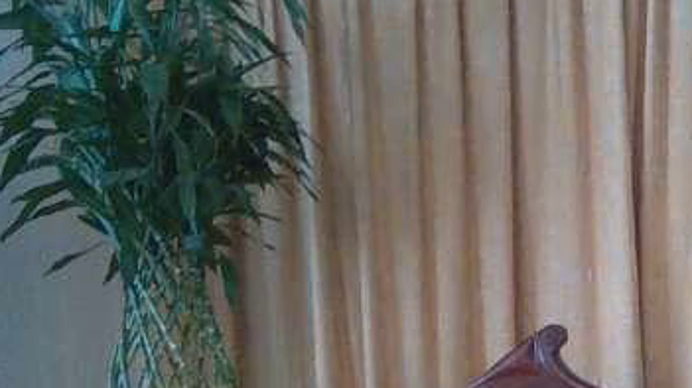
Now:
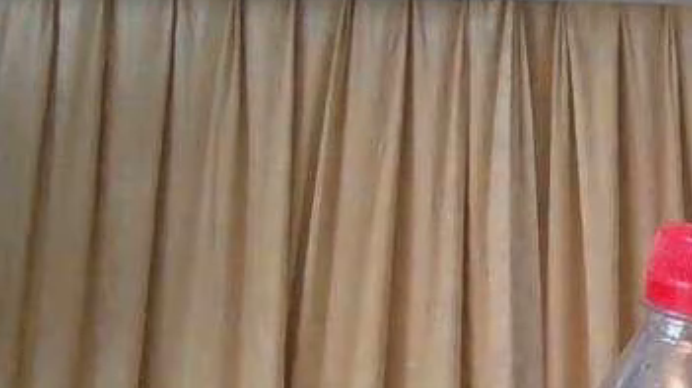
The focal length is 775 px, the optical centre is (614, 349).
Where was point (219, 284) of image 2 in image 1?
[570, 136]
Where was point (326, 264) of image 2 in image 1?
[663, 105]
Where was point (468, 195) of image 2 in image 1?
out of view
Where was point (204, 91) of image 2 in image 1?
out of view
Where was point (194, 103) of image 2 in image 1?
out of view
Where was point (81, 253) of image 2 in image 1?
[457, 121]
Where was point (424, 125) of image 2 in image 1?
out of view
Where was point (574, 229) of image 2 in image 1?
out of view
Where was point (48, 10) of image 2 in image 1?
out of view
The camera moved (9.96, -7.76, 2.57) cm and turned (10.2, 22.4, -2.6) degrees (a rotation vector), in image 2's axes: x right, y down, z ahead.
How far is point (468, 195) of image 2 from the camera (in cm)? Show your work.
In image 1: out of view, so can't triangulate
Depth ≈ 226.4 cm
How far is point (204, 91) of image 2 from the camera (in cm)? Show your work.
In image 1: out of view, so can't triangulate
Depth ≈ 222.2 cm
